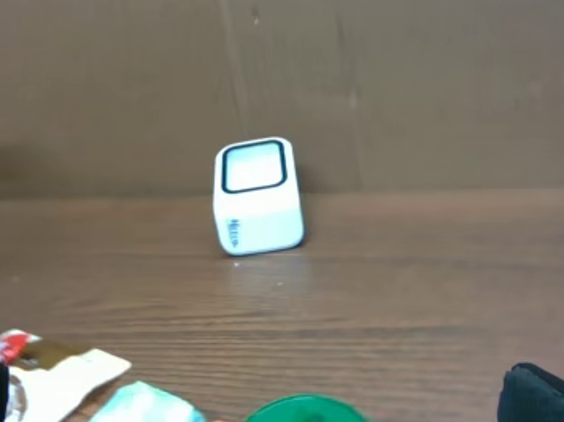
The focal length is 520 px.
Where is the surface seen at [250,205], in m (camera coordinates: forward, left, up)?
(0.531, 0.033, 0.006)

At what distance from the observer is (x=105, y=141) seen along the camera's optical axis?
0.770 metres

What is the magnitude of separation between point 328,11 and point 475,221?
0.911ft

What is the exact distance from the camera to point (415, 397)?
34.2 cm

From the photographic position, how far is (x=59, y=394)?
1.232 feet

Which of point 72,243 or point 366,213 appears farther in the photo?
point 72,243

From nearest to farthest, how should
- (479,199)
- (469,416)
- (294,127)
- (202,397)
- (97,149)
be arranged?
1. (469,416)
2. (202,397)
3. (479,199)
4. (294,127)
5. (97,149)

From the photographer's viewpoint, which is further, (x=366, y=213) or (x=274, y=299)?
(x=366, y=213)

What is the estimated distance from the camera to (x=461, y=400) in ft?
1.095

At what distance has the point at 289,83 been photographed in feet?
2.054

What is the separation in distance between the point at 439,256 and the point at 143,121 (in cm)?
45.3

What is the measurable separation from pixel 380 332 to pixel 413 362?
40 millimetres

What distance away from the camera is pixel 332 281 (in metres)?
0.479

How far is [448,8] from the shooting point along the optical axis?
20.96 inches

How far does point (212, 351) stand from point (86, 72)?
0.495 meters

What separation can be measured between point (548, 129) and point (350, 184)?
22.9 centimetres

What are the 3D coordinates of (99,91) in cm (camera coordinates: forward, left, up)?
(73.1, 26.6, 17.4)

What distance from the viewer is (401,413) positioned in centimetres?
33.2

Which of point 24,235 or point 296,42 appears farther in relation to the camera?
point 24,235

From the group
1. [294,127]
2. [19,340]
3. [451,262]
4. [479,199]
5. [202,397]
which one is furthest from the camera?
[294,127]

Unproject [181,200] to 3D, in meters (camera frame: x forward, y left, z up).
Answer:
(0.729, 0.143, 0.015)

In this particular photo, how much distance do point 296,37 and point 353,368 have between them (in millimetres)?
389

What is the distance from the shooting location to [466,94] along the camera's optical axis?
56.5cm
